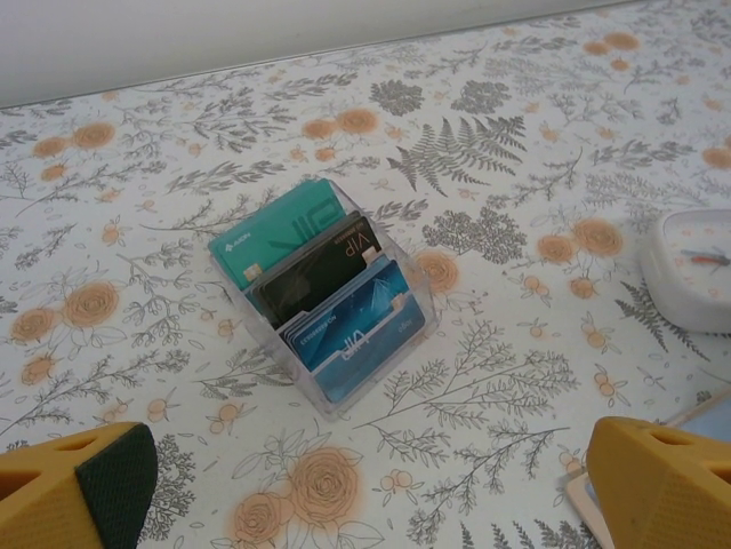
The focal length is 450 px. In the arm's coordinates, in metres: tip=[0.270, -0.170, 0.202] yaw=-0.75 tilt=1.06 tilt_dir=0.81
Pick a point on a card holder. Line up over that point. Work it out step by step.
Card holder: at (348, 374)
Going straight down, the gripper lands at: (368, 538)
Error right in the image ≈ -0.012 m
Error up in the image ≈ 0.090 m
Image right, in the arm's axes = (cos(yaw), sin(yaw)) = (cos(-0.75), sin(-0.75)) = (0.732, -0.682)
Image up, in the arm's axes = (-sin(yaw), cos(yaw)) = (0.682, 0.732)
Move = error right * image right + error up * image up = -0.012 * (0.732, -0.682) + 0.090 * (0.682, 0.732) = (0.053, 0.074) m
Target = tip + move = (0.270, -0.170) + (0.053, 0.074) = (0.323, -0.096) m
Distance to move = sqrt(0.053^2 + 0.074^2) = 0.091 m
Lined up before the move (within 0.02 m)? 0.091 >= 0.02, so no
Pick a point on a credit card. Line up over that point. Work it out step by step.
Credit card: at (249, 248)
Going straight down, the gripper lands at: (368, 538)
Error right in the image ≈ -0.074 m
Error up in the image ≈ 0.156 m
Image right, in the arm's axes = (cos(yaw), sin(yaw)) = (cos(-0.75), sin(-0.75)) = (0.732, -0.682)
Image up, in the arm's axes = (-sin(yaw), cos(yaw)) = (0.682, 0.732)
Move = error right * image right + error up * image up = -0.074 * (0.732, -0.682) + 0.156 * (0.682, 0.732) = (0.052, 0.165) m
Target = tip + move = (0.270, -0.170) + (0.052, 0.165) = (0.322, -0.005) m
Distance to move = sqrt(0.052^2 + 0.165^2) = 0.173 m
Lined up before the move (within 0.02 m)? 0.173 >= 0.02, so no
